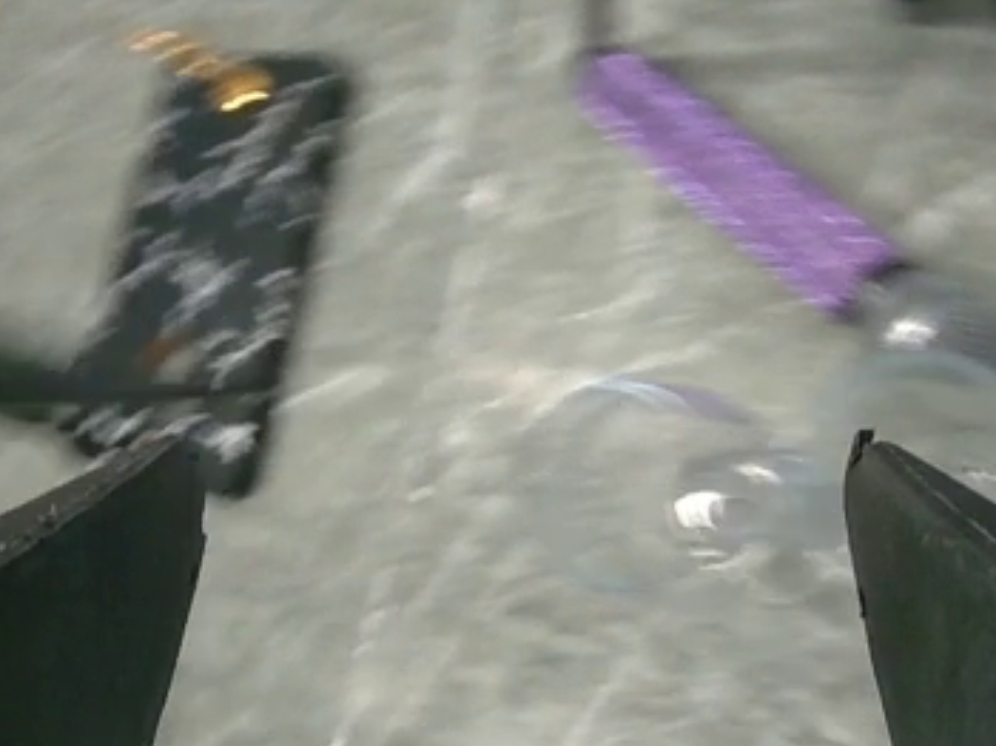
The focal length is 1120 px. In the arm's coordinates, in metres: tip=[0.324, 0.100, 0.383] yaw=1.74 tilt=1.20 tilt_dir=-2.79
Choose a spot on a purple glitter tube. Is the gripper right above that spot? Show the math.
Purple glitter tube: at (741, 186)
Spot straight below the gripper: (932, 592)
Gap right in the image: about -0.064 m
Gap up in the image: about 0.182 m
Image right, in the arm's axes = (cos(yaw), sin(yaw)) = (cos(1.74), sin(1.74)) = (-0.168, 0.986)
Image up, in the arm's axes = (-sin(yaw), cos(yaw)) = (-0.986, -0.168)
Move = gap right * image right + gap up * image up = -0.064 * (-0.168, 0.986) + 0.182 * (-0.986, -0.168) = (-0.169, -0.094) m
Goal = tip + move = (0.324, 0.100) + (-0.169, -0.094) = (0.155, 0.006) m
Distance to move = sqrt((-0.169)^2 + (-0.094)^2) = 0.193 m
Lined up (within 0.02 m)? 0.193 >= 0.02, so no
